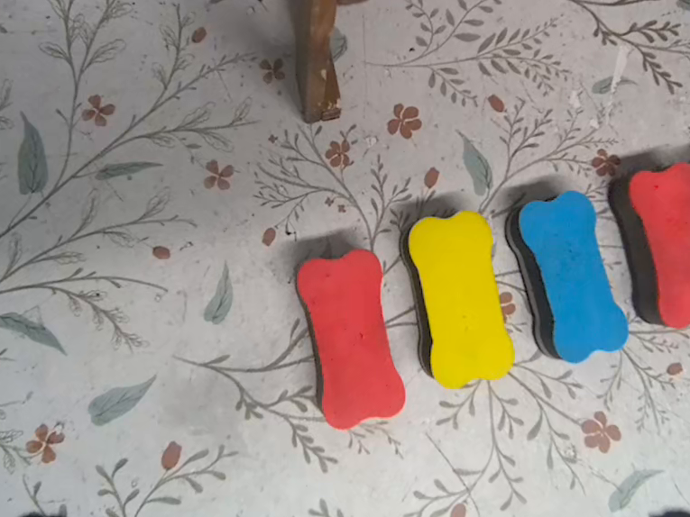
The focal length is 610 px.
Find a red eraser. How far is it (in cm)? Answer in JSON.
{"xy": [338, 282], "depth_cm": 26.4}
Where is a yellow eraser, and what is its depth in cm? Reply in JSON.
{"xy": [446, 240], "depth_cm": 27.1}
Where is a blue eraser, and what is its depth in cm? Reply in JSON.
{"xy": [584, 320], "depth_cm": 27.4}
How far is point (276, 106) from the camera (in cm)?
29.0
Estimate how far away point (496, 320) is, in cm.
27.1
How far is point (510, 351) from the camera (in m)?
0.270
